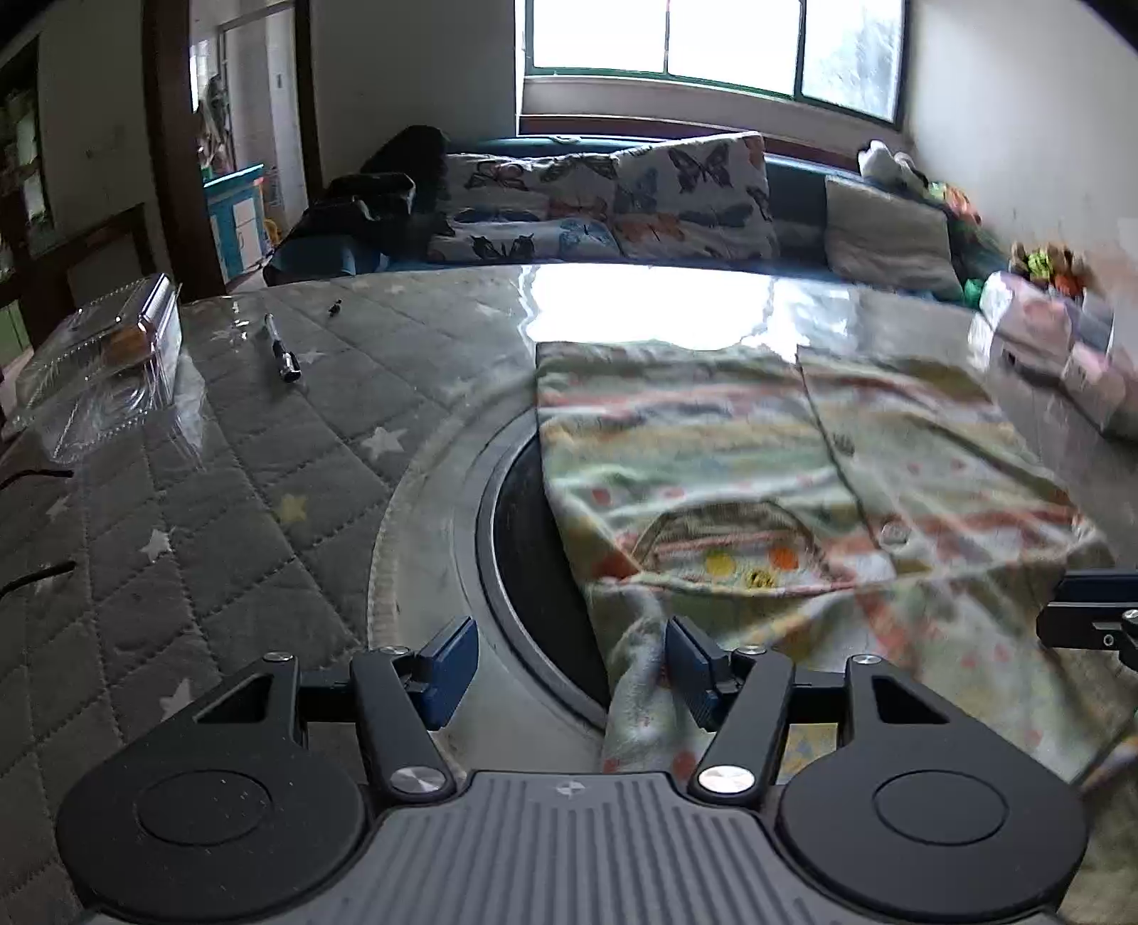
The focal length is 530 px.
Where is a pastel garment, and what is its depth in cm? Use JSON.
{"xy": [769, 484], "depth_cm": 24.0}
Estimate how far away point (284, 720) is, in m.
0.069
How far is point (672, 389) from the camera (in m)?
0.302
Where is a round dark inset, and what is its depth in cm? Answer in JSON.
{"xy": [526, 569], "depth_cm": 20.5}
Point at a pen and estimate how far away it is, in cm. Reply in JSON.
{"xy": [280, 349], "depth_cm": 32.6}
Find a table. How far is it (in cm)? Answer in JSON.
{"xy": [235, 498], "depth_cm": 22.6}
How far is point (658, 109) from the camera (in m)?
1.966
